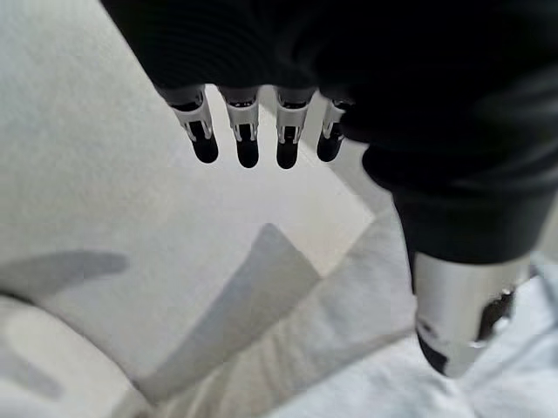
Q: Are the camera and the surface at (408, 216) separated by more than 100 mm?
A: no
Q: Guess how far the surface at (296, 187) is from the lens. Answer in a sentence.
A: It's roughly 361 mm from the lens.
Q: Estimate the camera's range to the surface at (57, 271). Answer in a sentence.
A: Its depth is about 284 mm.
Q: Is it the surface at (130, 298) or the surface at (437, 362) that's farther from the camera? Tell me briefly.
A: the surface at (130, 298)
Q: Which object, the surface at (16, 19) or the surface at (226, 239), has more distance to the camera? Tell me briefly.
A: The surface at (226, 239), by depth.
